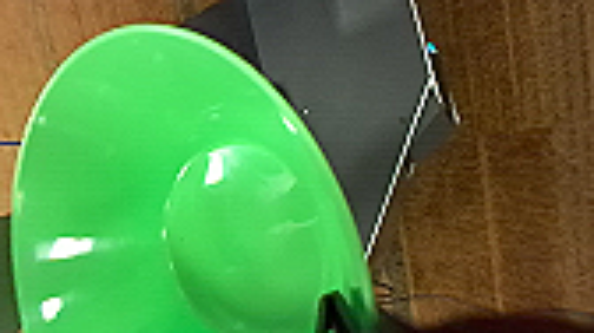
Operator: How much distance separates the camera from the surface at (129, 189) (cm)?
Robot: 17.8 centimeters
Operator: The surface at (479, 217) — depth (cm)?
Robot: 69.3 centimeters
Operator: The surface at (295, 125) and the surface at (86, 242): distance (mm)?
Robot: 141 millimeters
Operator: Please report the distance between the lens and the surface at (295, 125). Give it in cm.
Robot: 11.6 centimeters
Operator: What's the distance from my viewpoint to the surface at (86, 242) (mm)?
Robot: 175 millimeters
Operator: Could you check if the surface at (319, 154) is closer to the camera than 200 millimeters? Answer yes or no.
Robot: yes
